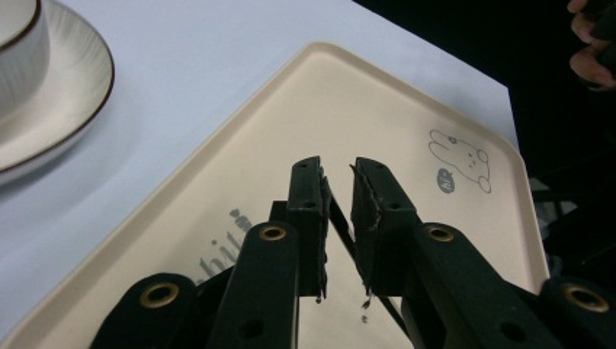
what is distance between the point at (359, 282) and the point at (215, 163)
Report lengths in centimetres. Answer in JSON. -> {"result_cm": 11.9}
what is distance between the point at (343, 23) and the point at (411, 272)
Report lengths in centimetres. Answer in JSON. -> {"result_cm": 42.9}
what is distance between the point at (119, 246) and the point at (430, 108)
Report lengths in centimetres. Answer in JSON. -> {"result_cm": 33.0}
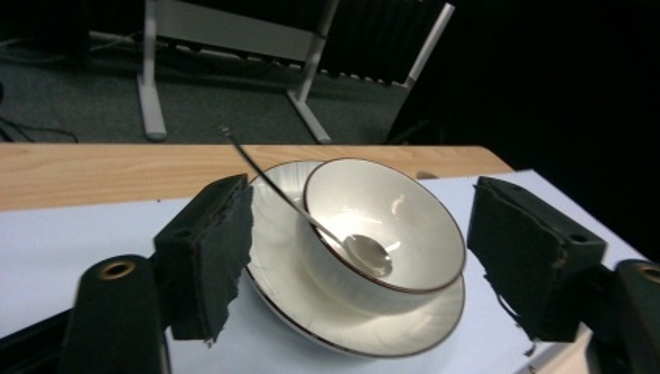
what is distance between the point at (109, 74) and the point at (84, 111)
Report lengths in centimetres. Answer in JSON. -> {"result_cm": 32.2}
what is distance between the point at (506, 218) and the point at (413, 134)
Report lengths in centimetres. Answer in JSON. -> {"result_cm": 154.3}
what is distance between the point at (61, 264) and the point at (313, 84)
Report lengths in centimetres. Answer in JSON. -> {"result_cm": 211.3}
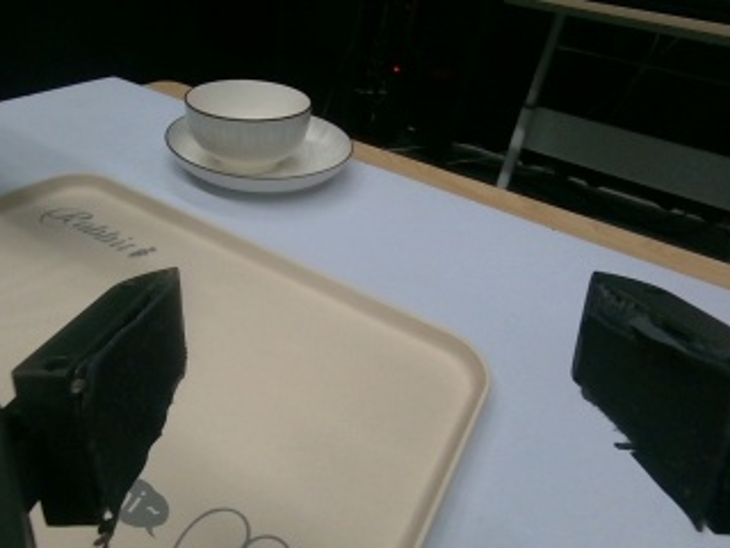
what is distance between the point at (719, 26) and the point at (532, 297)
Report lengths in centimetres. Answer in JSON. -> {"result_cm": 98.9}
what is distance between the point at (103, 421) and the point at (696, 462)
Report lengths in centimetres. Answer in JSON. -> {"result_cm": 8.1}
what is distance between the point at (516, 186) and the point at (407, 218)
Report lengths in centimetres. Answer in JSON. -> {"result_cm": 163.3}
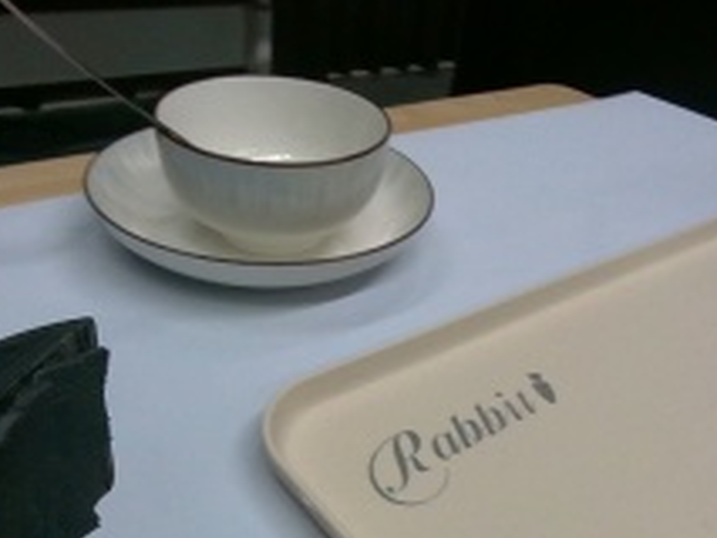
what is distance between the point at (516, 156) and the point at (328, 321)
Report lengths in centimetres. Answer in JSON. -> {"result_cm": 26.9}
what is distance between the point at (503, 502) and the point at (109, 11)
Report lengths in centimetres. Answer in JSON. -> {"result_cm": 169.3}
what is distance between the point at (446, 122) and the point at (257, 307)
Report lengths in centimetres. Answer in JSON. -> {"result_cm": 36.3}
